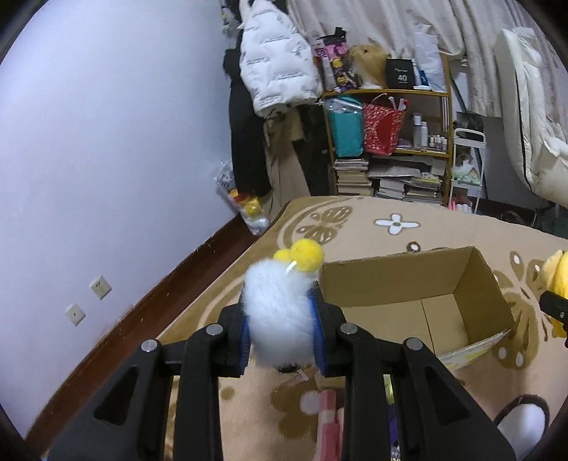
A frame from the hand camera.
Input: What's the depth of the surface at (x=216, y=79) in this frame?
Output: 103.1 centimeters
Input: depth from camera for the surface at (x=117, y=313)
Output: 81.8 centimeters
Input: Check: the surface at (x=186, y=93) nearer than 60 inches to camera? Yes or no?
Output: yes
